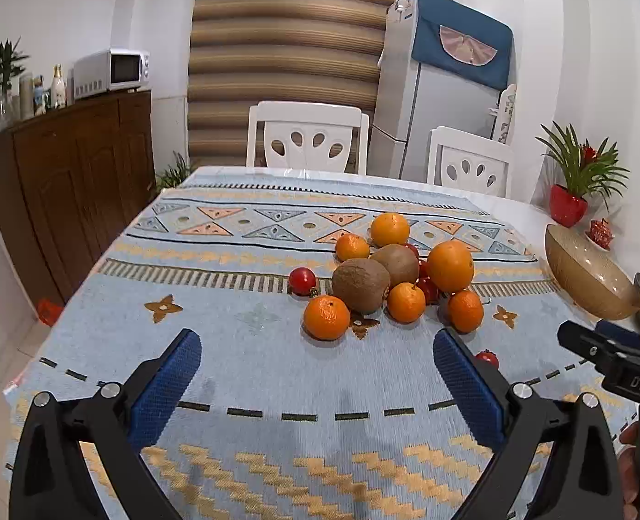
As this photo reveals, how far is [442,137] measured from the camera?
78.0 centimetres

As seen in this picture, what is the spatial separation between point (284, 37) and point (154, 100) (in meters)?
1.004

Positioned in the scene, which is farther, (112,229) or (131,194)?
(131,194)

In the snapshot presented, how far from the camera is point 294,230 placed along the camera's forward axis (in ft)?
1.369

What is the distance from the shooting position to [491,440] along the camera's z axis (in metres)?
0.056

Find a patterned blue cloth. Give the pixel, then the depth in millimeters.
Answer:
(269,371), 222 millimeters

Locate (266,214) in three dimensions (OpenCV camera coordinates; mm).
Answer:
(-85, -73, 448)

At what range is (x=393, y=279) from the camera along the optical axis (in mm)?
304

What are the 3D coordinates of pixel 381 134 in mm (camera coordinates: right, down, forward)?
(345, -699, 1461)

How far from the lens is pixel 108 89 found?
979 millimetres

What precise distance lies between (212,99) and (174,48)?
508 millimetres

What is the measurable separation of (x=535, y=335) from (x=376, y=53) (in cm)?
191.9

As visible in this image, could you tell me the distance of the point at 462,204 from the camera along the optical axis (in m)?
0.625

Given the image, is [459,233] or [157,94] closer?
[459,233]

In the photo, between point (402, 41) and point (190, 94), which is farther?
point (190, 94)

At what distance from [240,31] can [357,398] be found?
2029 millimetres

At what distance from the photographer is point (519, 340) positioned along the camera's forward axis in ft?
0.884

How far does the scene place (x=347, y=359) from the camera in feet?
0.797
